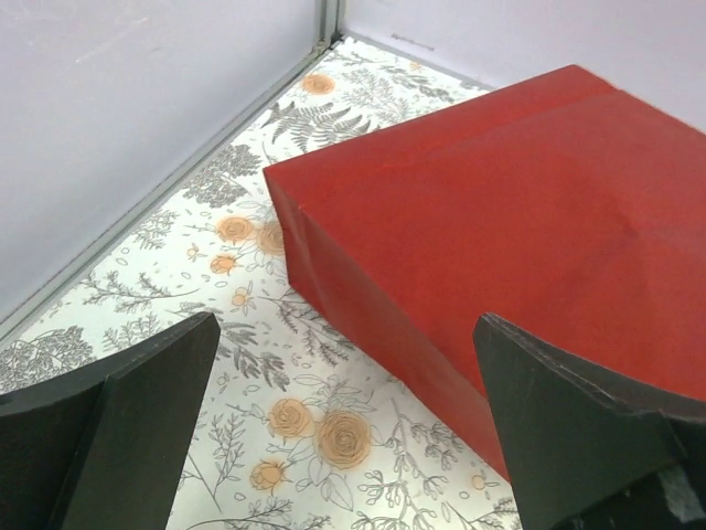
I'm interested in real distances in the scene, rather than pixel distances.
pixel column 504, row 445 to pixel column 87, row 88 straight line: 38 centimeters
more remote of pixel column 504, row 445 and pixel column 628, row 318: pixel column 628, row 318
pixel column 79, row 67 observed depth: 32 centimeters
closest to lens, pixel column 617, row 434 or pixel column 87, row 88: pixel column 617, row 434
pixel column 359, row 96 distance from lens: 52 centimeters
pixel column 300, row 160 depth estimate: 28 centimeters
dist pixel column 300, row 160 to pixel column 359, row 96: 27 centimeters
